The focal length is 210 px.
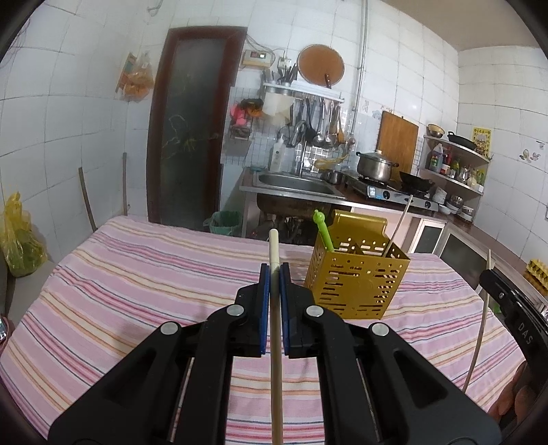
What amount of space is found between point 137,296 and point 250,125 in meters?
1.39

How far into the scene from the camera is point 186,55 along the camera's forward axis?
117.2cm

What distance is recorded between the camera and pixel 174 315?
0.879 feet

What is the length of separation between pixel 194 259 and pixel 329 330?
15.34 inches

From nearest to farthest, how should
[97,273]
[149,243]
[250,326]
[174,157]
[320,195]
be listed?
[250,326]
[97,273]
[149,243]
[320,195]
[174,157]

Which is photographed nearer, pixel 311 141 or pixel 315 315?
pixel 315 315

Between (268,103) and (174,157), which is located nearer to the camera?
(268,103)

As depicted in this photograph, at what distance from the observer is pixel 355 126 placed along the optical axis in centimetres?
145.5

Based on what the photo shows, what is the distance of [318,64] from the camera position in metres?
1.26

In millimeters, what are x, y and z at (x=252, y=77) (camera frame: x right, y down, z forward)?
(-155, -1020, 1286)

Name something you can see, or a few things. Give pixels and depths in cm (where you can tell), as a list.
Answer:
- yellow perforated caddy [356, 283]: 29.9 cm
- kitchen sink [290, 182]
- pink striped cloth [144, 280]: 31.3 cm
- pale wooden chopstick [276, 341]: 10.1 cm

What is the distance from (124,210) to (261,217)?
1248mm

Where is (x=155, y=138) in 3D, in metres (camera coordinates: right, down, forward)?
(-0.941, -0.634, 1.406)

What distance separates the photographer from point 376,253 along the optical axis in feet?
1.19

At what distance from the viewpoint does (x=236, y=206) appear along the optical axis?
1661 millimetres

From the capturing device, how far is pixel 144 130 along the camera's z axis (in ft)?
4.46

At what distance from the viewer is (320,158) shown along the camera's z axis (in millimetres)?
1514

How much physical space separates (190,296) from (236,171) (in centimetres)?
134.1
